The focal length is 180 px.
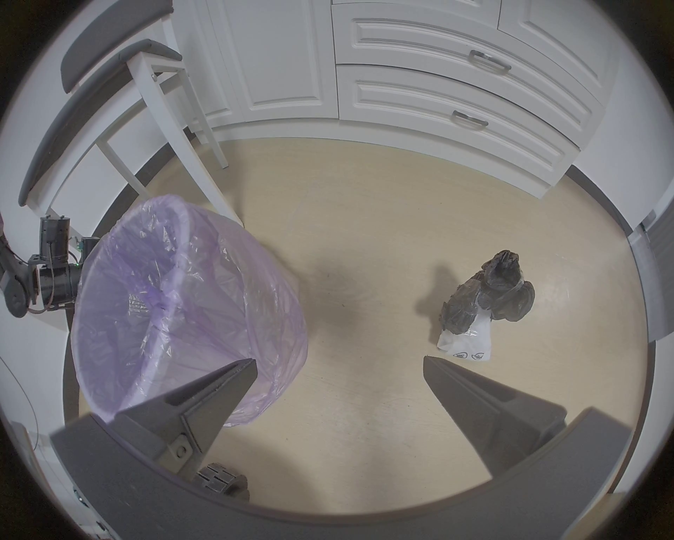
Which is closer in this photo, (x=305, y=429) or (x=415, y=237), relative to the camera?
(x=305, y=429)

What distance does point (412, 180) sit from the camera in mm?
464

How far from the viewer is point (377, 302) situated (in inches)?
12.84

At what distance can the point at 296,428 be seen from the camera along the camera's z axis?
0.238 metres

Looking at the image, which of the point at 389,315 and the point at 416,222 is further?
the point at 416,222

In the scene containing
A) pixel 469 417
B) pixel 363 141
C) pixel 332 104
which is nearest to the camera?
pixel 469 417

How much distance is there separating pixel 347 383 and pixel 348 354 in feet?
0.159

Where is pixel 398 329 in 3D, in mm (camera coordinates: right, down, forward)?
(109, 104, 303)

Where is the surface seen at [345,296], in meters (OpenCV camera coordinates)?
(0.018, 0.048, 0.336)

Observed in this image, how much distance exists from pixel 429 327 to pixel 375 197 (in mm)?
326

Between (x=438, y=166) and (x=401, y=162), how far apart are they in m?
0.127

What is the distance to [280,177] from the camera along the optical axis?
50.3 centimetres

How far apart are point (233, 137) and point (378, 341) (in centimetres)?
98.5

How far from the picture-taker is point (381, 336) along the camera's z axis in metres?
0.300

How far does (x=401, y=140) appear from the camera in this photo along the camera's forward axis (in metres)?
0.510

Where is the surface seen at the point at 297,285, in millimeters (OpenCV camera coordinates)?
(-76, 29, 352)

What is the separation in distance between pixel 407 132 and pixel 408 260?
0.447 m

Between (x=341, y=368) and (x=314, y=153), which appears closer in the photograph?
(x=341, y=368)

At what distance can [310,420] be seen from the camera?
0.799 feet

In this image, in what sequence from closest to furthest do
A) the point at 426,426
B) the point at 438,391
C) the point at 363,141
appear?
the point at 438,391, the point at 426,426, the point at 363,141

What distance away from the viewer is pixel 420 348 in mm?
285

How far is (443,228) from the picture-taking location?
0.387 meters

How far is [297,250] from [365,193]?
23.2cm
